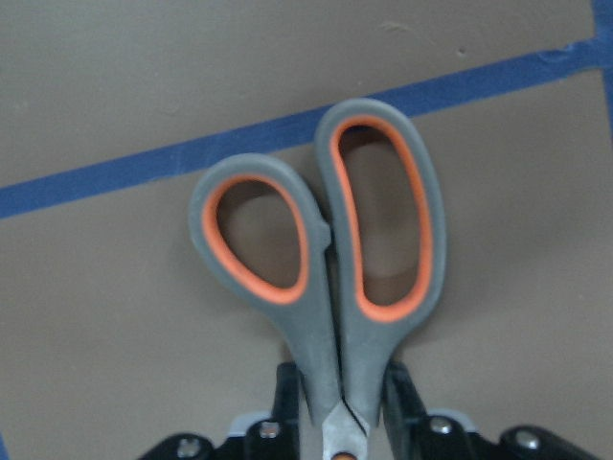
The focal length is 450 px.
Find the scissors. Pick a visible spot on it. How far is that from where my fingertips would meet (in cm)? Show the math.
Where the fingertips would meet: at (341, 391), depth ≈ 16.0 cm
Scissors: at (343, 374), depth ≈ 14.8 cm
Ahead = object depth − fingertip depth = 14.8 − 16.0 = -1.2 cm
Right of the fingertips ≈ 0.0 cm
Down from the fingertips ≈ -1.0 cm
Distance = √(ahead² + right² + down²) = √((-1.2)² + 0.0² + (-1.0)²) = 1.6 cm
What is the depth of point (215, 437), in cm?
16.2
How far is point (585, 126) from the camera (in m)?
0.14
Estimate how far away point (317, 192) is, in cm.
14.7
